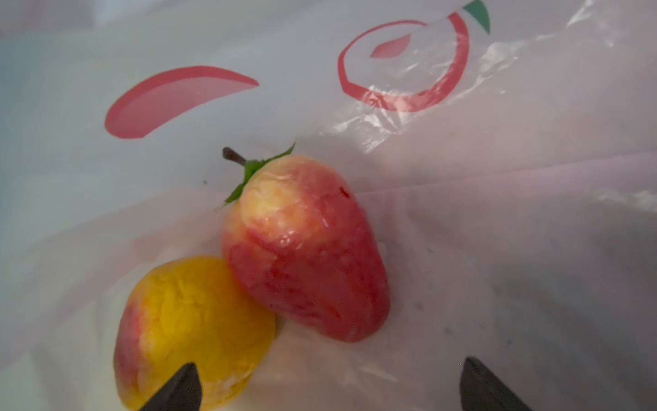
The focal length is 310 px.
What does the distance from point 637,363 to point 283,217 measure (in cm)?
11.2

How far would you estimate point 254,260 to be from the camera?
0.370 feet

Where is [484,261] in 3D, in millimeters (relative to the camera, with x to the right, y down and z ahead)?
(57, 19, 114)

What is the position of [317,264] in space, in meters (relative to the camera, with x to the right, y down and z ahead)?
(-0.004, 0.019, 0.108)

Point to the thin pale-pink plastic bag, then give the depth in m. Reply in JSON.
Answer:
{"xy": [545, 268], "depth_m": 0.104}

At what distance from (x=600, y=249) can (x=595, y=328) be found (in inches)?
0.89

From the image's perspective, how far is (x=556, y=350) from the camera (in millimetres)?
99

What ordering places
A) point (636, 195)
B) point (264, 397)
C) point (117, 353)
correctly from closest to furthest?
point (636, 195) < point (117, 353) < point (264, 397)

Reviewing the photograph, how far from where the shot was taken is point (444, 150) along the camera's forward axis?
129 mm

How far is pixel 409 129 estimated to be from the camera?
0.138 m

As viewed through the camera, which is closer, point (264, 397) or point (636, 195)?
point (636, 195)

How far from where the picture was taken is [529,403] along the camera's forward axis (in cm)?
10.1

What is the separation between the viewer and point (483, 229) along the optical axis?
0.380ft

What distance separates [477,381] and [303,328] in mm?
83

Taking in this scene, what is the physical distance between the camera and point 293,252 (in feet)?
0.354

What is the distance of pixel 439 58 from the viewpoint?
5.39 inches

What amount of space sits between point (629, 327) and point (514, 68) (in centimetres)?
8.9

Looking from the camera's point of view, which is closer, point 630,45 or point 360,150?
point 630,45
